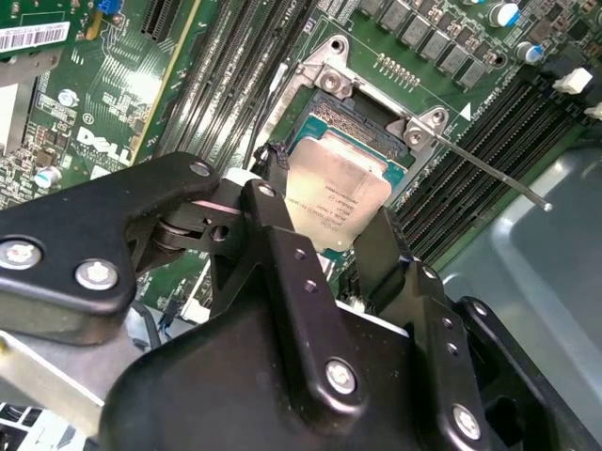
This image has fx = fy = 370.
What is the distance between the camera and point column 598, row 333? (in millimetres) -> 132 mm
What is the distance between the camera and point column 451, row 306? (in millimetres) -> 119 mm
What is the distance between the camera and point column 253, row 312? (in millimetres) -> 76 mm
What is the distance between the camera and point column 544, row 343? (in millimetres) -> 146 mm
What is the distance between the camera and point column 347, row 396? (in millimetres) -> 61 mm
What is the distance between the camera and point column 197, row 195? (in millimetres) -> 102 mm
